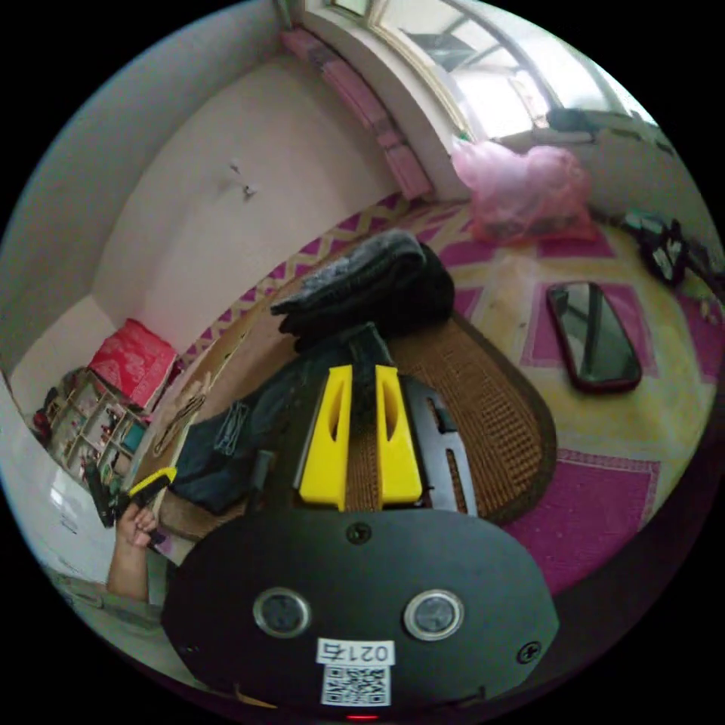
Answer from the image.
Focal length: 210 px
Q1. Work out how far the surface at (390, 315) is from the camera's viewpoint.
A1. Measured from the camera, the surface at (390, 315) is 37.2 centimeters away.

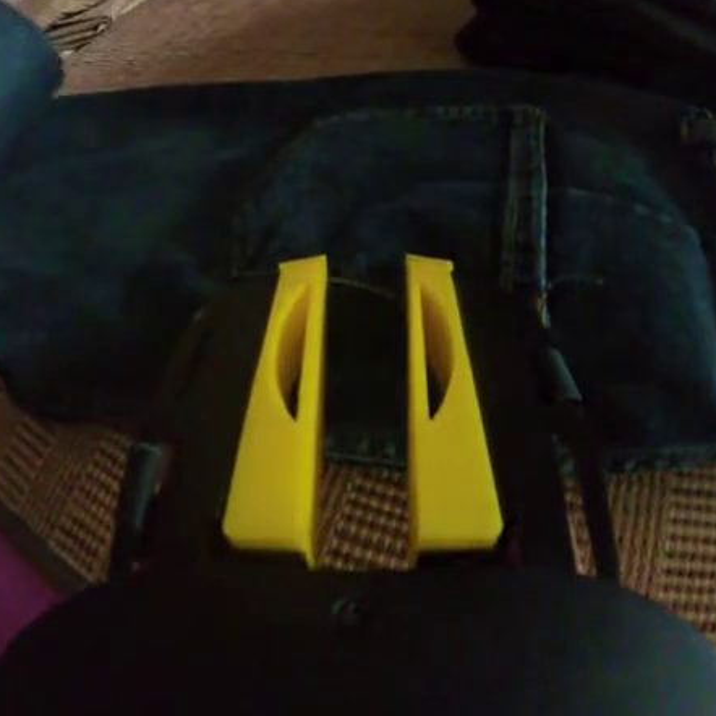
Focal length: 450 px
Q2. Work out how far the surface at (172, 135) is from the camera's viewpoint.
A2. Measured from the camera, the surface at (172, 135) is 32.7 centimeters away.

